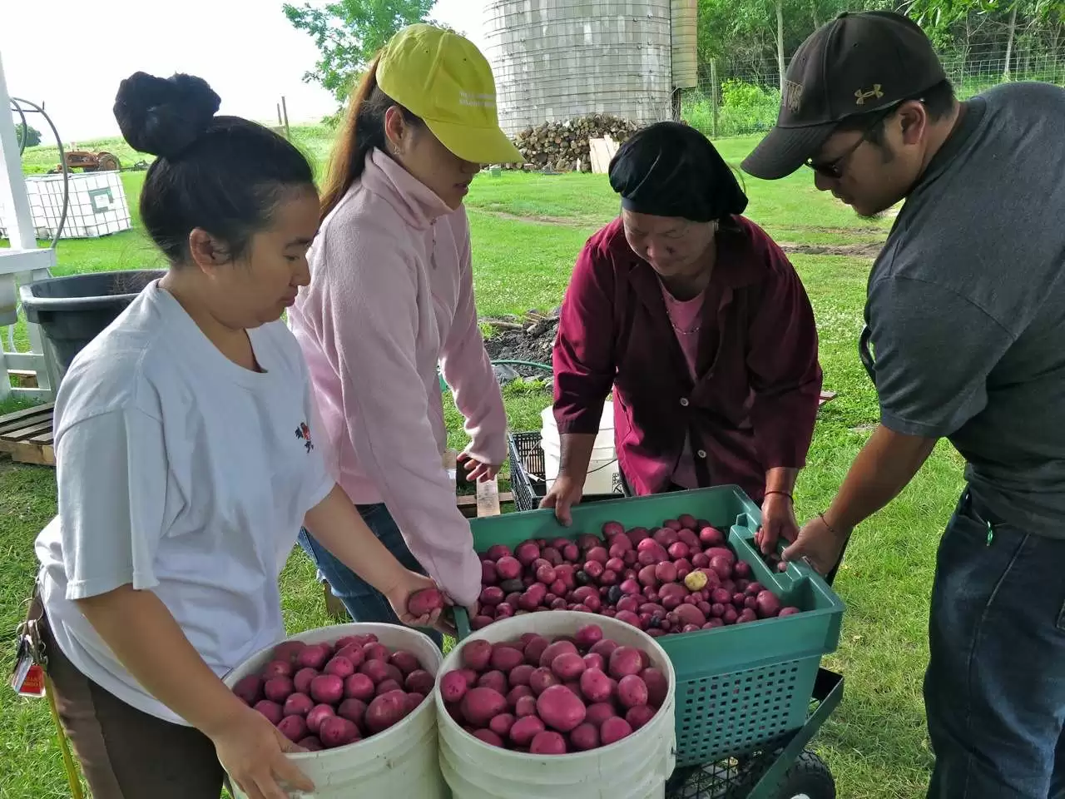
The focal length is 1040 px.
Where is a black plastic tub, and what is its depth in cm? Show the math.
Position in the image: (80, 308)
Opposite edges: (41, 328), (164, 270)
Span in pixels = √((164 − 41)² + (328 − 270)²) = 136 px
Actual span ≈ 39.7 cm
Distance = focal length × actual span ÷ span in pixels = 1040 × 39.7 ÷ 136 = 303.6 cm
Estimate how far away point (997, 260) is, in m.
1.34
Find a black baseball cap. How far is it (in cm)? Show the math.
Position in the image: (844, 83)
Opposite edges: (742, 166), (917, 26)
Span in pixels = √((917 − 742)² + (166 − 26)²) = 224 px
Actual span ≈ 30.5 cm
Distance = focal length × actual span ÷ span in pixels = 1040 × 30.5 ÷ 224 = 141.6 cm
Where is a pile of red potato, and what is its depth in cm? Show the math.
Position in the image: (631, 579)
Opposite edges: (483, 577), (797, 608)
Span in pixels = √((797 − 483)² + (608 − 577)²) = 316 px
Actual span ≈ 51.3 cm
Distance = focal length × actual span ÷ span in pixels = 1040 × 51.3 ÷ 316 = 168.8 cm
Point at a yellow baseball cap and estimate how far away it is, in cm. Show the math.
Position in the image: (446, 91)
Opposite edges: (396, 33), (508, 163)
Span in pixels = √((508 − 396)² + (163 − 33)²) = 172 px
Actual span ≈ 25.0 cm
Distance = focal length × actual span ÷ span in pixels = 1040 × 25.0 ÷ 172 = 151.2 cm
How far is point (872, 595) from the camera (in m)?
2.69
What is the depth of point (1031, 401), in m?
1.45
